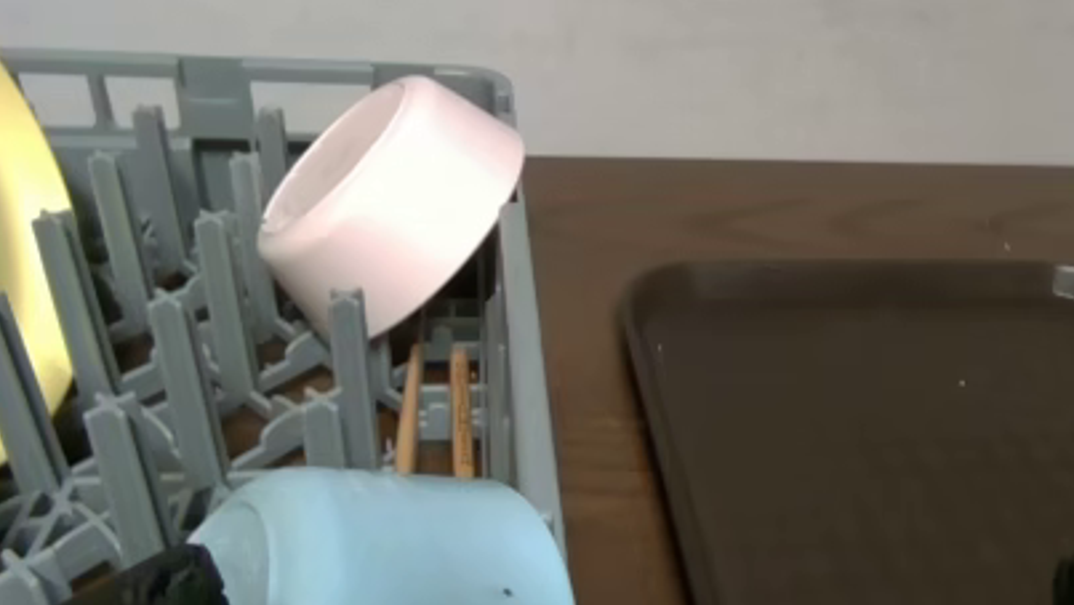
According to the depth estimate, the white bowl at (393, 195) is 12.3 inches from the camera.
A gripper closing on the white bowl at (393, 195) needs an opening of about 4.0 inches.
